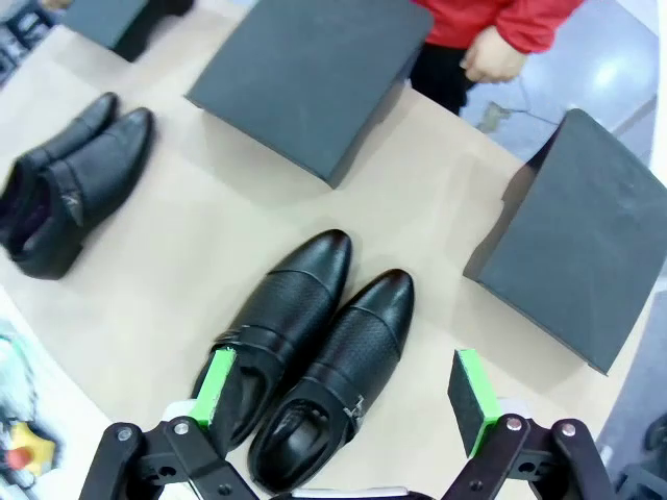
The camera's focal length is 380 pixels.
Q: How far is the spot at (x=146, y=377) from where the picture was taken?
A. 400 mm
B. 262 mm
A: A
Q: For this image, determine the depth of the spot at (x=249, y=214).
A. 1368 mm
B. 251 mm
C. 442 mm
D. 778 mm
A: C
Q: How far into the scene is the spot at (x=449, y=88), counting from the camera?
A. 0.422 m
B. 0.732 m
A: B
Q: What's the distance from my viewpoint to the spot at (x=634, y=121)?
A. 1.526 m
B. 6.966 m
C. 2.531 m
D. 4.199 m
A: A
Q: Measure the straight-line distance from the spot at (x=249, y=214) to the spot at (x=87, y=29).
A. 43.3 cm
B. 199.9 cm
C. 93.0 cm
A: A
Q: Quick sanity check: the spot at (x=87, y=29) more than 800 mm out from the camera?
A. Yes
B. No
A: B
